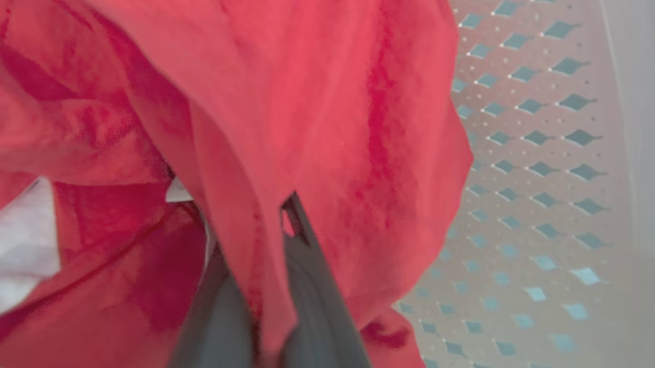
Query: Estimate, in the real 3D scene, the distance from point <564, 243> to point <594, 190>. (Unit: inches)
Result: Around 1.0 inches.
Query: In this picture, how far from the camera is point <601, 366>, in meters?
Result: Around 0.137 meters.
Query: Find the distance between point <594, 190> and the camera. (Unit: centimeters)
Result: Around 14.3 centimeters.
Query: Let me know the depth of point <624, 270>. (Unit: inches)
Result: Around 5.5 inches.
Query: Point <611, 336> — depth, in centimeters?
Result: Around 13.8 centimeters.
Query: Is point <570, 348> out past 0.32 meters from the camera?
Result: No.
